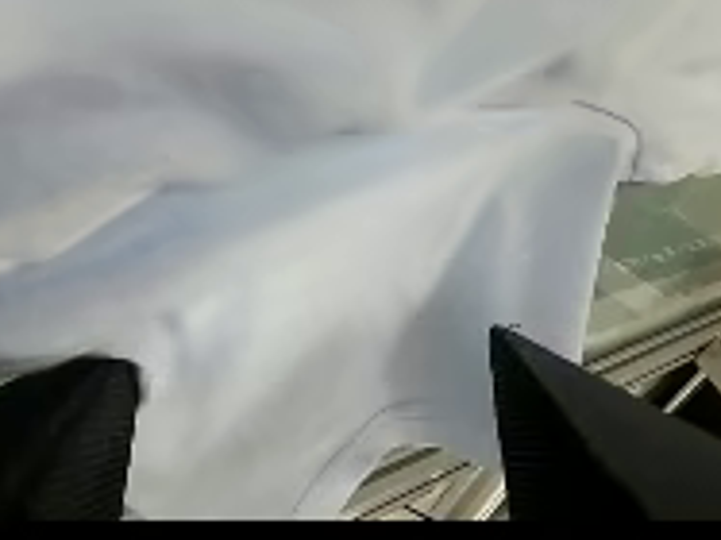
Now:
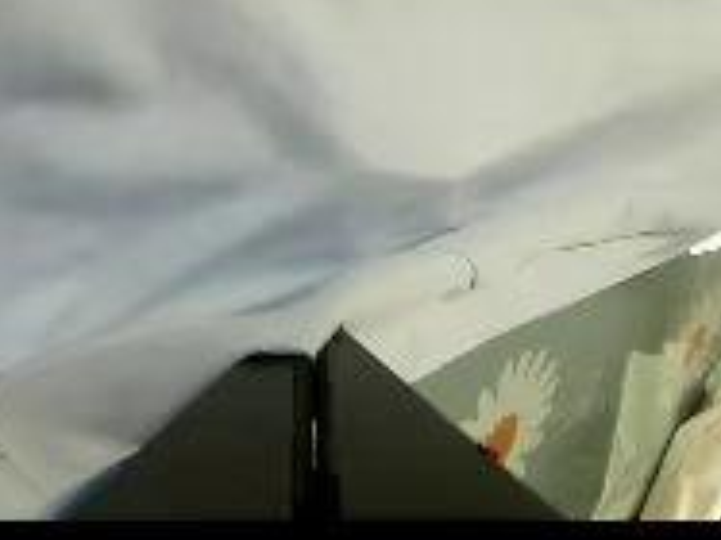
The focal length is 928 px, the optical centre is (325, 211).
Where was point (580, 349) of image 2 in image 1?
out of view
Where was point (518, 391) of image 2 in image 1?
out of view
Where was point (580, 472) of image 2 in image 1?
out of view
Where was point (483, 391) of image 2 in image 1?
out of view
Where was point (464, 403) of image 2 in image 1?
out of view
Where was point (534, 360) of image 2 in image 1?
out of view
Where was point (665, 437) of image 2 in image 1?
out of view
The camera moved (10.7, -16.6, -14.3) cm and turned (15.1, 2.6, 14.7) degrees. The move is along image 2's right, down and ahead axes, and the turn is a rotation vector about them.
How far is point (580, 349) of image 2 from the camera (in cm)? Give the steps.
In image 1: out of view, so can't triangulate
Depth by eye ≈ 56.4 cm
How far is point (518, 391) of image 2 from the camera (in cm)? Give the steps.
In image 1: out of view, so can't triangulate
Depth by eye ≈ 51.9 cm
